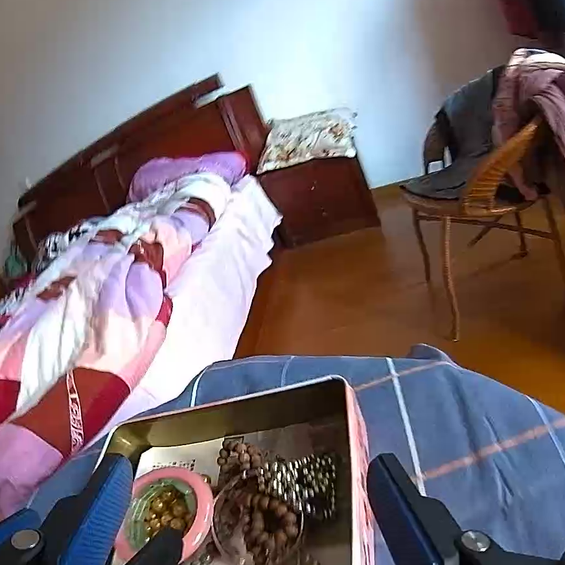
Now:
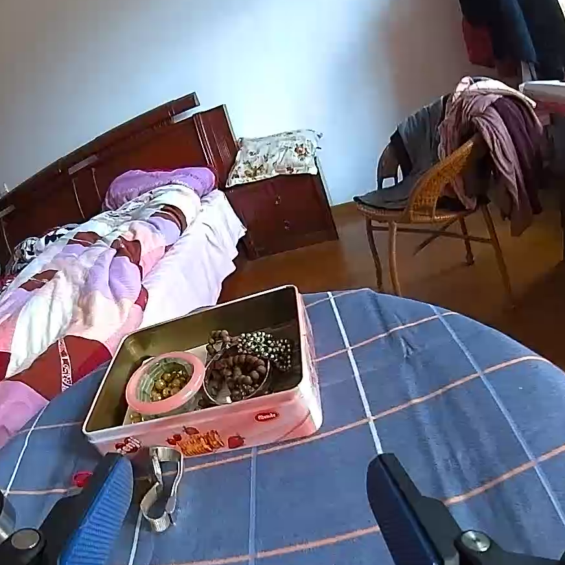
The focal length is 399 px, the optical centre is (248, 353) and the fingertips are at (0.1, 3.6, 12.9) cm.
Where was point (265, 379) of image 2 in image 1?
[296, 542]
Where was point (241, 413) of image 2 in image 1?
out of view
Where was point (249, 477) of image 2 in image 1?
out of view
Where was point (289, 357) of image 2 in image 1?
[334, 489]
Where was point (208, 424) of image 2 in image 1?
out of view
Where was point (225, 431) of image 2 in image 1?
out of view
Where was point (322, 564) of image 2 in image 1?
out of view
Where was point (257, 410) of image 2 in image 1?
out of view
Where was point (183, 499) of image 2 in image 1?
out of view
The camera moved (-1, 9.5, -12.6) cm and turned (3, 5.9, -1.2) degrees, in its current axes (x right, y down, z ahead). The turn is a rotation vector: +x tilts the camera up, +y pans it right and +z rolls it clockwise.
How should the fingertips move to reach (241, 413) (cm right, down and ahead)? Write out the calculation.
Same point in image 1: out of view, so can't triangulate
Depth by eye ≈ 28.5 cm
Right of the camera = (x − centre x) × depth ÷ focal length = (241 − 248) × 28.5 ÷ 399 = -0.5 cm
Down from the camera = (y − centre y) × depth ÷ focal length = (413 − 353) × 28.5 ÷ 399 = 4.3 cm
From the fingertips = (right, down, depth) − fingertips = (-0.5, 4.3, 28.5) − (0.1, 3.6, 12.9) = (-0.6, 0.7, 15.6) cm
Between the fingers? no
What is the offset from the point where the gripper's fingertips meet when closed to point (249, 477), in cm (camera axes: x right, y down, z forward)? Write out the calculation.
Same point in image 1: out of view, so can't triangulate
Depth by eye ≈ 28.2 cm
Right of the camera ≈ 0.1 cm
Down from the camera ≈ 9.0 cm
From the fingertips = (right, down, depth) − fingertips = (0.1, 9.0, 28.2) − (0.1, 3.6, 12.9) = (0.0, 5.4, 15.3) cm
Between the fingers? no
